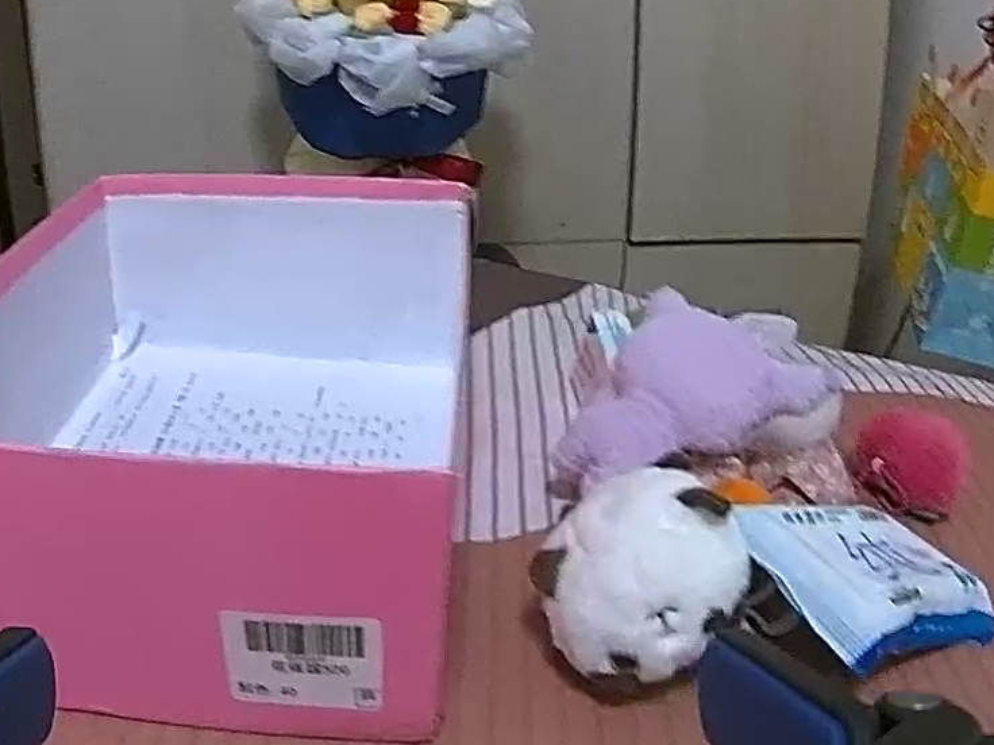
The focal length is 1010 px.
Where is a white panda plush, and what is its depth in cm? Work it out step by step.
Pixel: (643, 566)
Edges: (544, 613), (741, 542)
Span in pixels = sqrt((741 - 544)^2 + (613 - 542)^2) = 209 px
Actual span ≈ 7.2 cm
Depth = focal length * actual span / span in pixels = 1010 * 7.2 / 209 = 34.8 cm
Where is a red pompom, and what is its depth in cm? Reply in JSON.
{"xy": [906, 455], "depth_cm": 42.9}
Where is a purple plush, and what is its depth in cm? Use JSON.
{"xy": [696, 382], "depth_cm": 41.4}
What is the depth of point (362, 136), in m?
0.900
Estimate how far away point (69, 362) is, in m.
0.510
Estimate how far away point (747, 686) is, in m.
0.119
